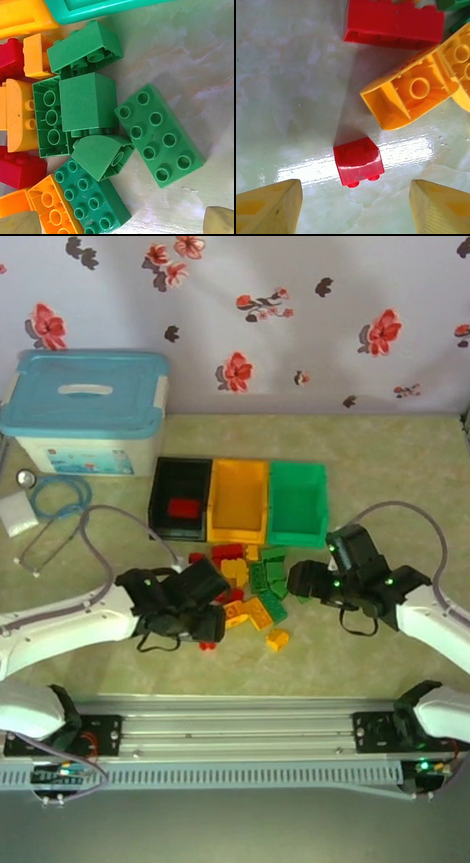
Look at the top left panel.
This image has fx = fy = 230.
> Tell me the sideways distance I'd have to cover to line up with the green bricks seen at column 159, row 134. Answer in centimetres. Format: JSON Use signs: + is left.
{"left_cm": -2.6}
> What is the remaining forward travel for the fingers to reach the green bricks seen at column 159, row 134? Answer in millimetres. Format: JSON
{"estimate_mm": 67}
